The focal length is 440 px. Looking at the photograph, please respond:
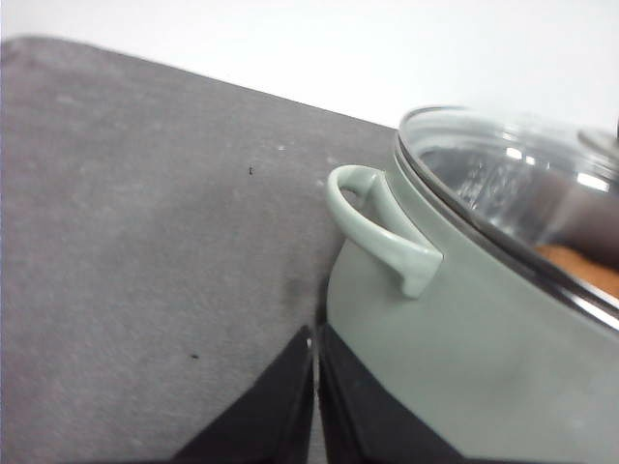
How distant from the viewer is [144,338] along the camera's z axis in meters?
0.257

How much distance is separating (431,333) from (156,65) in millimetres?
644

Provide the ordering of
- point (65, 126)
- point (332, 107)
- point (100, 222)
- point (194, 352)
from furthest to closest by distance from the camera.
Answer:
point (332, 107)
point (65, 126)
point (100, 222)
point (194, 352)

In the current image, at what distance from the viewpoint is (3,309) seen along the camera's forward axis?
24.6cm

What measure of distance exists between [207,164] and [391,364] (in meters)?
0.317

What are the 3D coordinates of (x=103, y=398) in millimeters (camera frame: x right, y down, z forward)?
(-109, 84, 221)

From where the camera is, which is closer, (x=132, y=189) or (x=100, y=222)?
(x=100, y=222)

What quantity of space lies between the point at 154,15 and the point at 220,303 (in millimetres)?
529

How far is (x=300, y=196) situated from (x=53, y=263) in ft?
0.769

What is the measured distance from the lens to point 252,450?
0.231 feet

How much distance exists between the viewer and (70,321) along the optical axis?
0.252m

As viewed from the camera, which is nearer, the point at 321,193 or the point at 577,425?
the point at 577,425

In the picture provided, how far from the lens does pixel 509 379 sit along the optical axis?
0.167 meters

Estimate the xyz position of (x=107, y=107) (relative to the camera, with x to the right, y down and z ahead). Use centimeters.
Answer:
(-24.2, -14.0, 50.0)

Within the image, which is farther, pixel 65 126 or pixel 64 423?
pixel 65 126

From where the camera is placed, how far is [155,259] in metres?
0.315

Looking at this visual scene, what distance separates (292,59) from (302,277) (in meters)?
0.459

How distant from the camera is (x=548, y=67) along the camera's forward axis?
2.322ft

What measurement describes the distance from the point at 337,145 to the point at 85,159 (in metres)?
0.324

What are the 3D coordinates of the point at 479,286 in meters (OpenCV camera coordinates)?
(0.060, 0.021, 0.168)

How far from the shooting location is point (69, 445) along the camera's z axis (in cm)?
19.8

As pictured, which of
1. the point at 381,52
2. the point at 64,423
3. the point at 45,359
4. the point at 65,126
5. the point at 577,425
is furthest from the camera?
the point at 381,52

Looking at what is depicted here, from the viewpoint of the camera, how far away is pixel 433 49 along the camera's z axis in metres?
0.685
